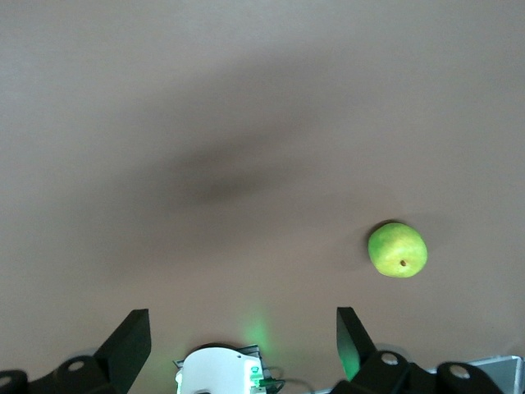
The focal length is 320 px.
The green apple is roughly 81 mm across.
The distance between the lens and the green apple is 451 mm.
